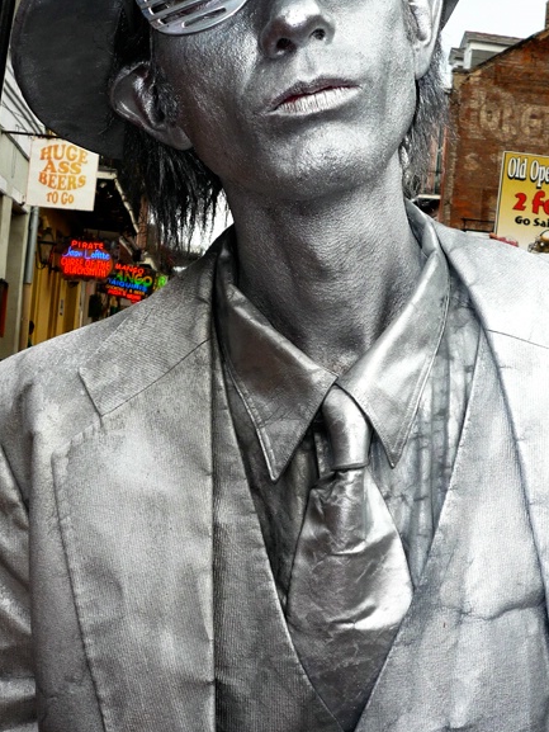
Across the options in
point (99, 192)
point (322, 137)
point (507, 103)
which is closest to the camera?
point (322, 137)

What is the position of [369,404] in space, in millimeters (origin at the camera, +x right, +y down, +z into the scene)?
(133, 53, 1546)

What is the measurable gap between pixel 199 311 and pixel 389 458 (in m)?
0.40

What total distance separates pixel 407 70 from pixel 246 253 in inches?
14.4

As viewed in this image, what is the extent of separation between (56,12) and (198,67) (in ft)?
0.93

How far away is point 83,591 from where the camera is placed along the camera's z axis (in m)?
1.57

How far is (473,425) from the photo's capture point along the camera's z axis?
5.12 feet

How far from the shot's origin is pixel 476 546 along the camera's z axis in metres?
1.51

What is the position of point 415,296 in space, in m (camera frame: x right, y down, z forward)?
(0.21, -0.10, 1.61)

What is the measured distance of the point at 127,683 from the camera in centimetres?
155

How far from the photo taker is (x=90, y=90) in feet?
6.07

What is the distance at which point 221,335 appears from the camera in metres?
1.77

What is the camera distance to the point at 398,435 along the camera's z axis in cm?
157

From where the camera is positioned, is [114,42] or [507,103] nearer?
[114,42]

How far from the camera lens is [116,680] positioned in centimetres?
155

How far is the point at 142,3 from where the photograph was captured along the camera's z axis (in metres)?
1.59

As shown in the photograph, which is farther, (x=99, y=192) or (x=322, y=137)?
(x=99, y=192)

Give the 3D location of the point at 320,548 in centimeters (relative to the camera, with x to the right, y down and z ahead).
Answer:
(6, 25, 152)

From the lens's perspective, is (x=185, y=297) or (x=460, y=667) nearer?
(x=460, y=667)

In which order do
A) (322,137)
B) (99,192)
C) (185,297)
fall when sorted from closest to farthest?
(322,137) < (185,297) < (99,192)

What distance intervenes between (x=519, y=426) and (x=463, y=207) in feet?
116

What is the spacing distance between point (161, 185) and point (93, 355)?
1.24 ft

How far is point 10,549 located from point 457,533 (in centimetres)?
68
